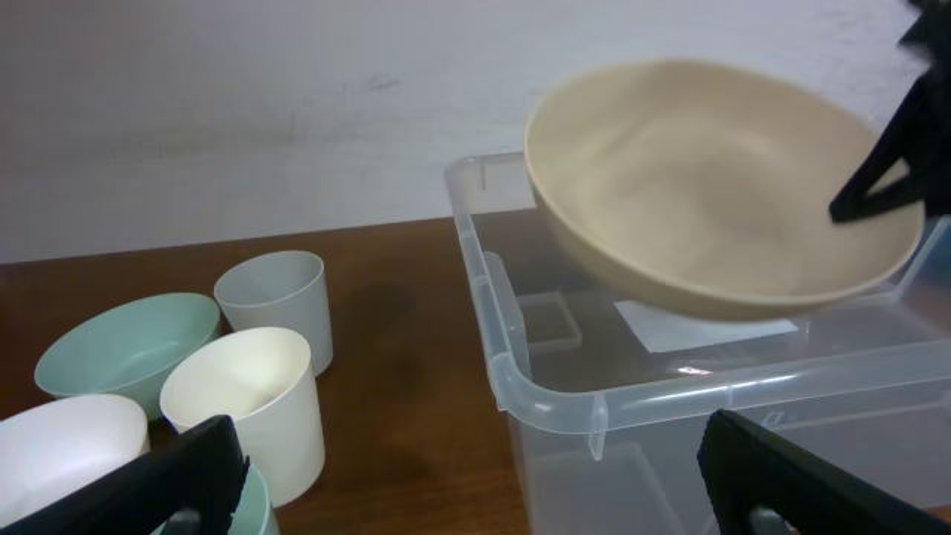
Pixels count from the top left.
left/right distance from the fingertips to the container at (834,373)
Right by 117mm.
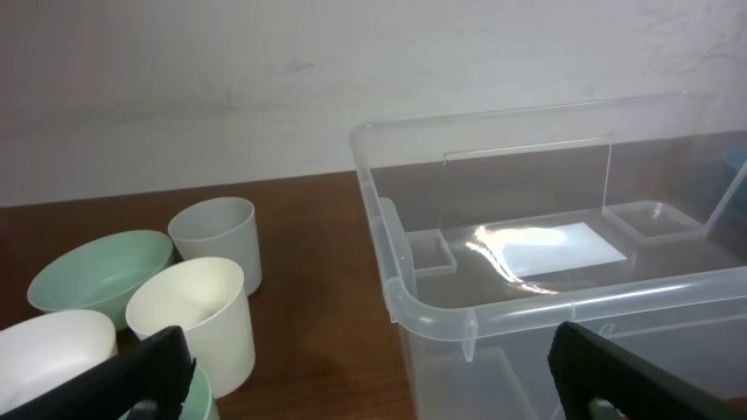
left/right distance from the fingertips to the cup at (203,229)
Left by 166mm.
